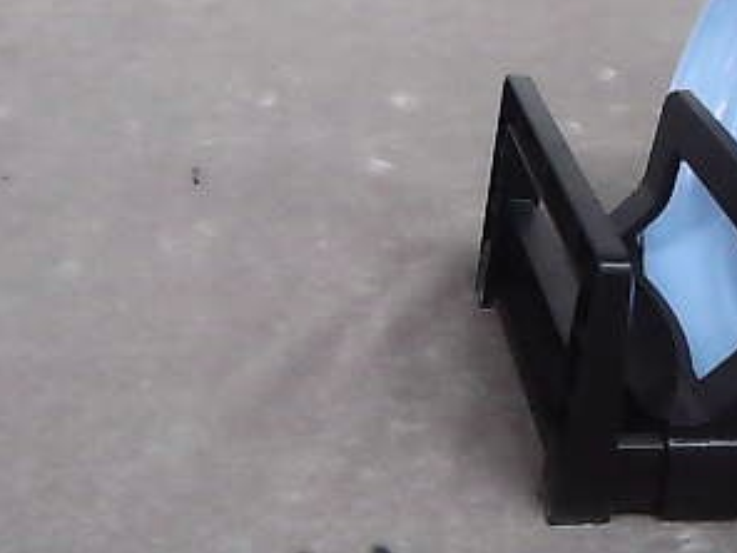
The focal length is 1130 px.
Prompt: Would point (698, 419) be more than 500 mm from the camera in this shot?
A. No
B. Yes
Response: A

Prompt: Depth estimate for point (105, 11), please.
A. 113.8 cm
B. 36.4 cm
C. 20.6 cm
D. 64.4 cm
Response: D

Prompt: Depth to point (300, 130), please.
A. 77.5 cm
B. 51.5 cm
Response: B

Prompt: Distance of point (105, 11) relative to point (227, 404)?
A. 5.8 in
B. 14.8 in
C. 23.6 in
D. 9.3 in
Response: B

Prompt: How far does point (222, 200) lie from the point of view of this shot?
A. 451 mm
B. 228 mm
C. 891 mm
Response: A

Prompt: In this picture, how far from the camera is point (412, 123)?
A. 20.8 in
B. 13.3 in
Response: A

